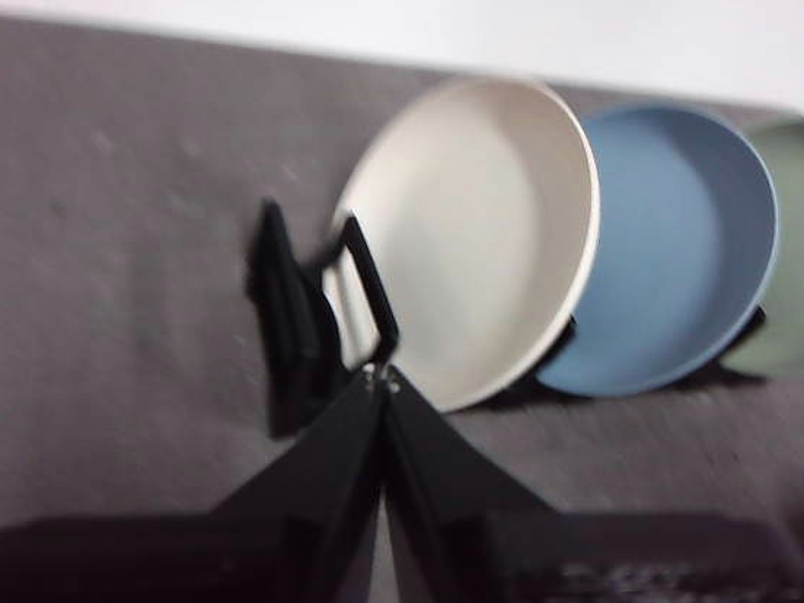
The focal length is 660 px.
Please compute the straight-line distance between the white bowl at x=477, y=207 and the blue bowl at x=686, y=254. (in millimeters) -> 136 millimeters
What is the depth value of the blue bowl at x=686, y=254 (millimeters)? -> 418 millimeters
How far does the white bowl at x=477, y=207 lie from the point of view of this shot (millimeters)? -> 413 millimeters
